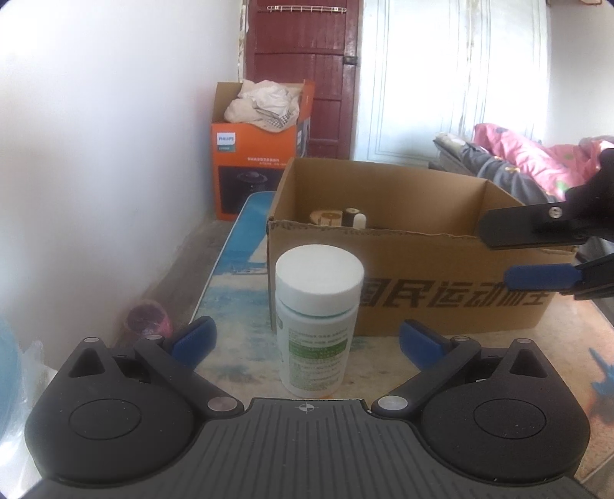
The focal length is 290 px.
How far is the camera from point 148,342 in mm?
84

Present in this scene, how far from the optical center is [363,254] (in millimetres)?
197

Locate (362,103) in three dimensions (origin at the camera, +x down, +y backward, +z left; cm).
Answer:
(-103.7, -178.1, -36.3)

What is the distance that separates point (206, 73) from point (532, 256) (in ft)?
5.116

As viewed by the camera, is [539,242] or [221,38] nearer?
[539,242]

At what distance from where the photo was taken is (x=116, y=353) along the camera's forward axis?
0.246ft

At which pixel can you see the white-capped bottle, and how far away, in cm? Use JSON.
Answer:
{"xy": [319, 319], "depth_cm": 15.0}

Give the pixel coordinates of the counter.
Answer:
(568, 346)

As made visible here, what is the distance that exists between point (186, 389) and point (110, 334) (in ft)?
3.026

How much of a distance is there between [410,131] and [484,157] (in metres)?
1.150

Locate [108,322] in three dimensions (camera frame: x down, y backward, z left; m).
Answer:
(0.217, -0.723, 0.629)

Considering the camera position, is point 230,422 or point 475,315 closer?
point 230,422

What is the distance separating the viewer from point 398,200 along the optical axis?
393mm

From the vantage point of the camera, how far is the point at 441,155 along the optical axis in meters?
1.261

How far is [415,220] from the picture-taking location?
406mm

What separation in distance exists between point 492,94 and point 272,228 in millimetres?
2301

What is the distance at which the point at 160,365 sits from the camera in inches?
2.83

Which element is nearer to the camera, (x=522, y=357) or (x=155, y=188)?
(x=522, y=357)

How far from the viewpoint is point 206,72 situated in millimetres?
1199
